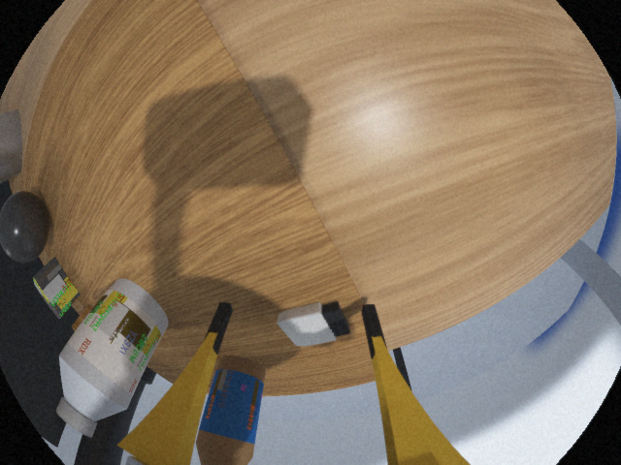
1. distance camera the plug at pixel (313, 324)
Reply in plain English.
The plug at pixel (313, 324) lies at roughly 4 inches from the camera.
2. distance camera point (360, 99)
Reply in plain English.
Point (360, 99) lies at roughly 3 inches from the camera.
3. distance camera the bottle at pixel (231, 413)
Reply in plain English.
The bottle at pixel (231, 413) lies at roughly 4 inches from the camera.
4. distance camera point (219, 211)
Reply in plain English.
Point (219, 211) lies at roughly 4 inches from the camera.
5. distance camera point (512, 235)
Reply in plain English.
Point (512, 235) lies at roughly 4 inches from the camera.
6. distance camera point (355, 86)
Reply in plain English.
Point (355, 86) lies at roughly 3 inches from the camera.
